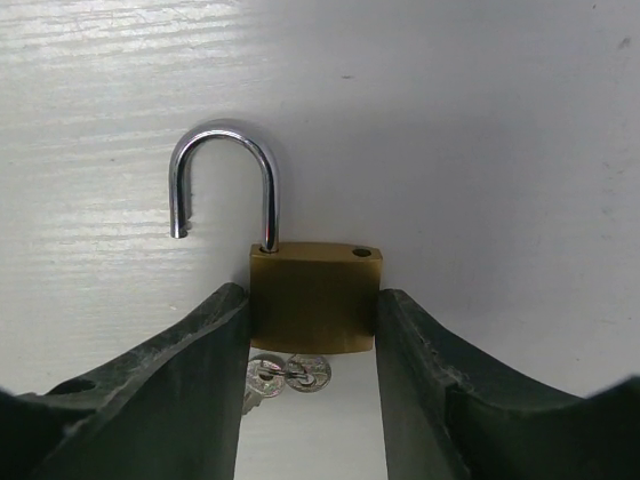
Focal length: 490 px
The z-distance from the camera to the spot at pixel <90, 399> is 6.3 cm.
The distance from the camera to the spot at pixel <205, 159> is 14.1 cm.
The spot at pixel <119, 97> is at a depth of 13.3 cm.
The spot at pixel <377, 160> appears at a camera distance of 14.4 cm.
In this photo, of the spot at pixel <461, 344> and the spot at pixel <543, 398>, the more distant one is the spot at pixel <461, 344>.
